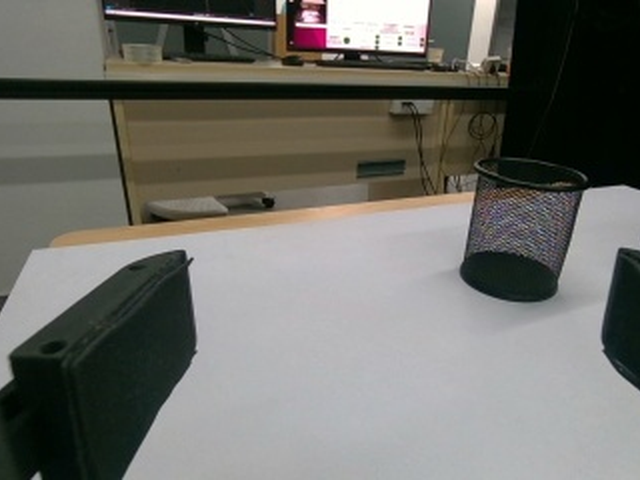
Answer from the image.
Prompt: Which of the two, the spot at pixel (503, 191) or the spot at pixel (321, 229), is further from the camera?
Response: spot at pixel (321, 229)

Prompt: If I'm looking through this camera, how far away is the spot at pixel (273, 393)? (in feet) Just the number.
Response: 0.8

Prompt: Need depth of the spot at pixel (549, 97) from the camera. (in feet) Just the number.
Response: 4.6

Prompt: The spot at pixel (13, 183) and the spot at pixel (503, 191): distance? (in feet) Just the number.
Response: 4.5

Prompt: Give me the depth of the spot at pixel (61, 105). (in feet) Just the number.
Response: 4.1

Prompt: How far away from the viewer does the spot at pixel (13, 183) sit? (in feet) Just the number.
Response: 4.1

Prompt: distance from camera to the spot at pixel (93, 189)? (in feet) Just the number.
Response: 4.4

